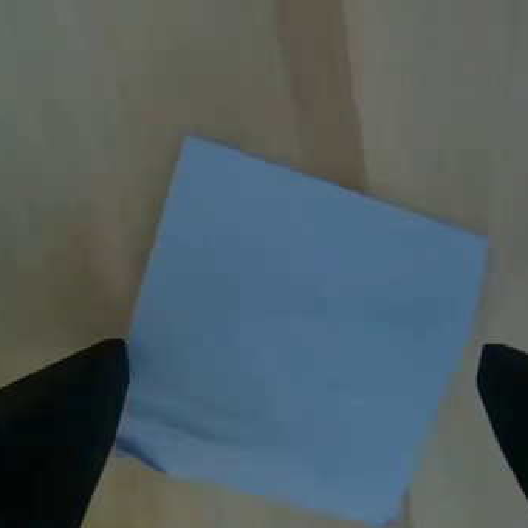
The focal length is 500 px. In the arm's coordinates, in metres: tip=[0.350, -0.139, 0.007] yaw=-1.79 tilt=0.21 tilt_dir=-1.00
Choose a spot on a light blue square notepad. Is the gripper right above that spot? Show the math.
Light blue square notepad: at (299, 380)
Where the gripper would land: (301, 351)
Error right in the image ≈ 0.000 m
Error up in the image ≈ -0.008 m
Image right, in the arm's axes = (cos(yaw), sin(yaw)) = (cos(-1.79), sin(-1.79)) = (-0.217, -0.976)
Image up, in the arm's axes = (-sin(yaw), cos(yaw)) = (0.976, -0.217)
Move = error right × image right + error up × image up = 0.000 × (-0.217, -0.976) + (-0.008) × (0.976, -0.217) = (-0.008, 0.002) m
New position = tip + move = (0.350, -0.139) + (-0.008, 0.002) = (0.342, -0.137) m
Length of the move = √((-0.008)² + 0.002²) = 0.008 m
Lined up (within 0.02 m)? 0.008 < 0.02, so yes
